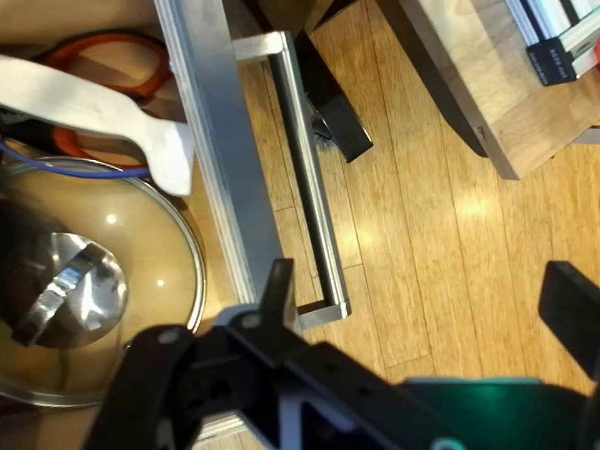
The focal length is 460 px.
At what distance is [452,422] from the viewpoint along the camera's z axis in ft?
0.243

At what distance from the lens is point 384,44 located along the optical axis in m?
1.102

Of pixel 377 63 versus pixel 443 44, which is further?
pixel 377 63

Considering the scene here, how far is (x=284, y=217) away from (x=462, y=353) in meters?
0.612

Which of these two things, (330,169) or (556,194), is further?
(556,194)

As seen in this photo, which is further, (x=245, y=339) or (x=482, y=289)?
(x=482, y=289)

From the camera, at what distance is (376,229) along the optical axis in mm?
1147

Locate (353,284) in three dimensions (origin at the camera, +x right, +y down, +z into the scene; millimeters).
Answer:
(136, 151, 1154)

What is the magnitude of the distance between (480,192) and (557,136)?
2.685ft

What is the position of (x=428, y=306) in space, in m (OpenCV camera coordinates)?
(0.339, 0.215, 1.190)

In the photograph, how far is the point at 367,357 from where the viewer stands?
118.2 centimetres

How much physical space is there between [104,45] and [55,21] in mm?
41

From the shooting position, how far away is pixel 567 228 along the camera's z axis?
122.6 centimetres

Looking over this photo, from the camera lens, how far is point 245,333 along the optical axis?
0.364ft

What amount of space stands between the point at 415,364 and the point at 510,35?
3.259 feet

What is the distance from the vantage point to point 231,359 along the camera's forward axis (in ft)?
0.368

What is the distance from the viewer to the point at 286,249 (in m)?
1.122

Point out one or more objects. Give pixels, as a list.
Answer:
- drawer [227, 144]
- handle [307, 168]
